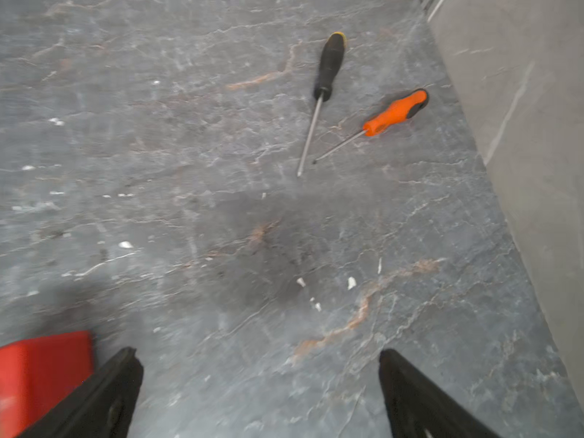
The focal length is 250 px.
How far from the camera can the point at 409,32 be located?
1.216 ft

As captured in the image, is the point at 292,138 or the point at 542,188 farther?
the point at 542,188

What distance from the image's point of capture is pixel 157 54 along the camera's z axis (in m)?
0.275

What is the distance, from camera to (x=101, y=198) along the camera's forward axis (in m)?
0.210

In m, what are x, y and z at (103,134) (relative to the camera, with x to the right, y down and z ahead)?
(-0.194, -0.081, 0.230)

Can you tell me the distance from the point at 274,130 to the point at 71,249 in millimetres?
223

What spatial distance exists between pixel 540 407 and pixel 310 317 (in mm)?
207

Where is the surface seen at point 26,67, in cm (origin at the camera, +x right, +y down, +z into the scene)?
(-29.3, -15.8, 23.5)

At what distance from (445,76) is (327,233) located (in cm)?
27.3

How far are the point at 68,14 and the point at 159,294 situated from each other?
0.344 meters

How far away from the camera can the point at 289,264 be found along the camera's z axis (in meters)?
0.230

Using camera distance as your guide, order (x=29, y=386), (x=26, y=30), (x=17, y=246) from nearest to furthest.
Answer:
(x=29, y=386)
(x=17, y=246)
(x=26, y=30)

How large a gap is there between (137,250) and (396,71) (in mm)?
366

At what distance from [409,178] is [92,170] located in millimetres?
330

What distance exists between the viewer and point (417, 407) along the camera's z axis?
79 mm

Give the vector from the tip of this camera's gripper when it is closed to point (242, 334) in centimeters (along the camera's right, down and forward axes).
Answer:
(-2.9, 4.0, 11.0)

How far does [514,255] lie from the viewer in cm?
28.6

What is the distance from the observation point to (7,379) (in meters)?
0.108

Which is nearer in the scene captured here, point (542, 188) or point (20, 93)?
point (20, 93)

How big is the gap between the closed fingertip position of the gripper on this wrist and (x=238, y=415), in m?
0.132

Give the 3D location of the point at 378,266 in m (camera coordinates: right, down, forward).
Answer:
(0.080, 0.043, 0.249)

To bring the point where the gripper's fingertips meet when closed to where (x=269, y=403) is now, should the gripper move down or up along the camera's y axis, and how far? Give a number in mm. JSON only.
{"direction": "down", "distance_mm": 86}

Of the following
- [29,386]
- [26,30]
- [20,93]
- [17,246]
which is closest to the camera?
[29,386]

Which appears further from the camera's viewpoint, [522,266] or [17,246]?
[522,266]

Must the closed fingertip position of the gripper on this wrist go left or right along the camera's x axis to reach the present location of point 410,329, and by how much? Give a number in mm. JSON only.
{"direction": "right", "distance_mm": 117}

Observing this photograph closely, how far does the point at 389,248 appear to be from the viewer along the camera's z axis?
25.7 centimetres

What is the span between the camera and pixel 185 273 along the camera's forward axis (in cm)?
20.6
